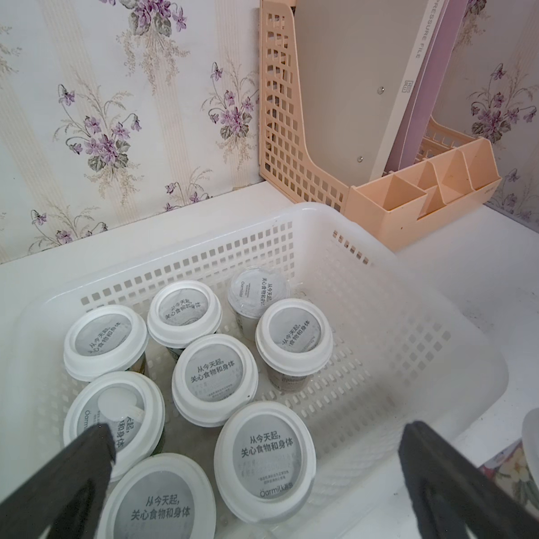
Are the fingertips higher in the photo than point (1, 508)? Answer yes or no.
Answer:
yes
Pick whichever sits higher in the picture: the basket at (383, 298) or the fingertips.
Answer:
the basket at (383, 298)
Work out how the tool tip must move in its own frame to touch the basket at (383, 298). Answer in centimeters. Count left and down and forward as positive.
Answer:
[-13.5, 8.9, 21.5]
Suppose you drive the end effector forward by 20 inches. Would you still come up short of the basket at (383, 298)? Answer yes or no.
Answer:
no
